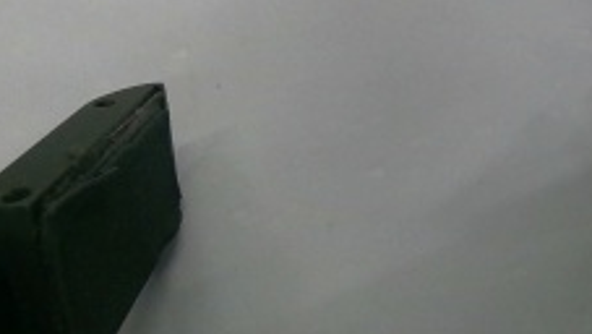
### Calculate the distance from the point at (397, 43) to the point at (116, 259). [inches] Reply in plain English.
Best guess: 2.6 inches.

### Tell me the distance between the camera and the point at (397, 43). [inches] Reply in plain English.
I'd say 4.3 inches.

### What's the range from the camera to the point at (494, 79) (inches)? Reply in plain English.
Approximately 4.1 inches.

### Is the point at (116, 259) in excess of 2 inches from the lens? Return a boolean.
true

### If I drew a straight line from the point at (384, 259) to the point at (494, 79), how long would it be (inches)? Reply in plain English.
About 1.6 inches.

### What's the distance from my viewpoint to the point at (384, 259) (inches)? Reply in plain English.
I'd estimate 3.8 inches.

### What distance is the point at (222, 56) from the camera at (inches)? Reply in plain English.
Somewhere near 4.4 inches.

